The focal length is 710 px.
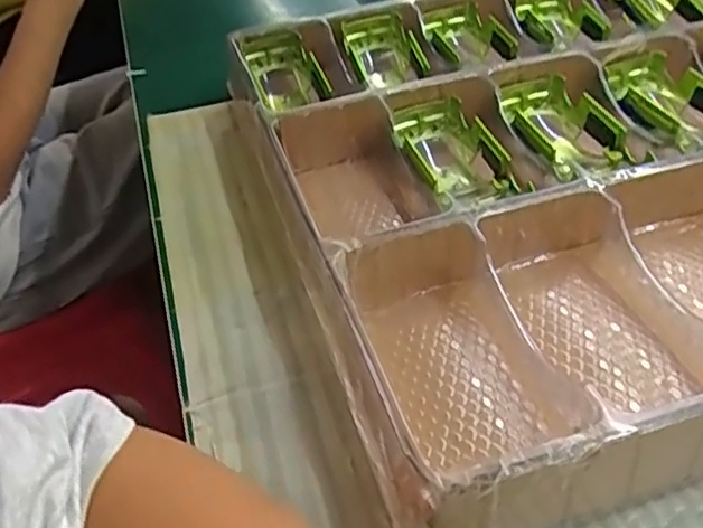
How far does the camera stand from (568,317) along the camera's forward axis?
0.374 metres

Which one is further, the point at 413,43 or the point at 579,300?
the point at 413,43

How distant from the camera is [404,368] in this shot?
36.3 centimetres

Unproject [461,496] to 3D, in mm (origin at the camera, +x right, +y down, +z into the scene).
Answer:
(41, 87, 265)

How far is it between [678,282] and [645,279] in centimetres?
1.8

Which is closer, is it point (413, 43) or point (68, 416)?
point (68, 416)

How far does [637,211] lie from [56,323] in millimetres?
660

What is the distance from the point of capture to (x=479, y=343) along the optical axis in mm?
371

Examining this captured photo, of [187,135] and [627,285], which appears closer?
[627,285]

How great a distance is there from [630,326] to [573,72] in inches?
8.77

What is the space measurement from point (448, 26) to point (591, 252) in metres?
0.293

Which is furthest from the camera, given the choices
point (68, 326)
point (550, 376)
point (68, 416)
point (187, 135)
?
point (68, 326)

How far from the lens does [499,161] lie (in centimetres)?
44.4

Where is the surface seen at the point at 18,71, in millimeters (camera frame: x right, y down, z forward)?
(-331, -192, 701)

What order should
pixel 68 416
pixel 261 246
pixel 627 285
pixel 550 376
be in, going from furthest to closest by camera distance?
1. pixel 261 246
2. pixel 627 285
3. pixel 550 376
4. pixel 68 416

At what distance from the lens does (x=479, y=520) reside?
0.274 m

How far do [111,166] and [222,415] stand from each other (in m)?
0.486

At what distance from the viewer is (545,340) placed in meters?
0.370

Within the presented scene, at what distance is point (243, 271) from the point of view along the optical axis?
1.425ft

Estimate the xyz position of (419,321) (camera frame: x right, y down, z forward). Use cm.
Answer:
(3.7, 3.2, 38.7)

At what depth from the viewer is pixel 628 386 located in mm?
341

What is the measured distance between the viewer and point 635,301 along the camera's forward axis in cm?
38.6

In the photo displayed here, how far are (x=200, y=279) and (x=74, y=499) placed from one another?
0.197m
